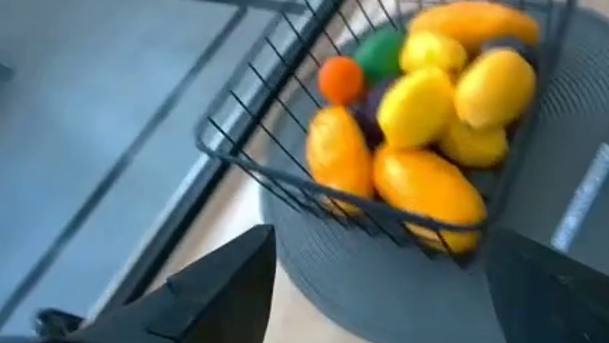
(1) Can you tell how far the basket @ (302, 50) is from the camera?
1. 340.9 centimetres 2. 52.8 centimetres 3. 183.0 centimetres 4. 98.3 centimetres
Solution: 2. 52.8 centimetres
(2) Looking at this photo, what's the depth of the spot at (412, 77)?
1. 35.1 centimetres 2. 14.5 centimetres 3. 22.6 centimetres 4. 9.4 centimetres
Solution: 1. 35.1 centimetres
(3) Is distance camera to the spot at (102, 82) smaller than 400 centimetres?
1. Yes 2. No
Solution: 1. Yes
